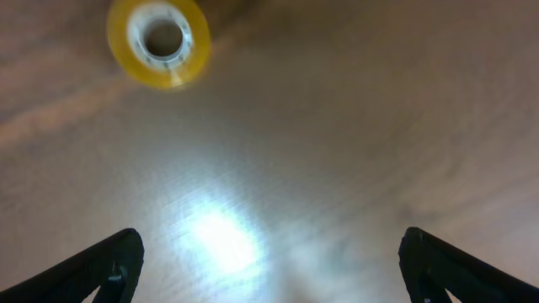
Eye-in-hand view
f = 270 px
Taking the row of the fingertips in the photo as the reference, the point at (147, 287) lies below it.
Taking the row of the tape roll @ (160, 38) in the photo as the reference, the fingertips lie below it.
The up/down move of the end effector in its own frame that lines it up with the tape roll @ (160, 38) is 6.4 centimeters up.
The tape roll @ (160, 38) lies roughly 14.4 centimeters from the fingertips.
